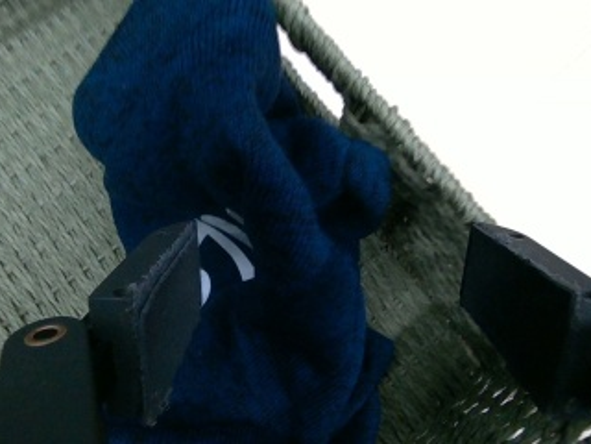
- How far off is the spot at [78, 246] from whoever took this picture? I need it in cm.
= 23.7
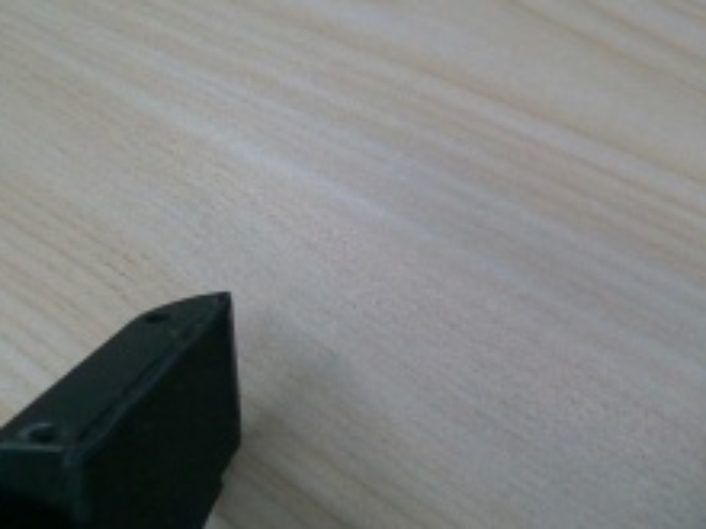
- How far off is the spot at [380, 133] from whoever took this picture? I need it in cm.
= 13.3
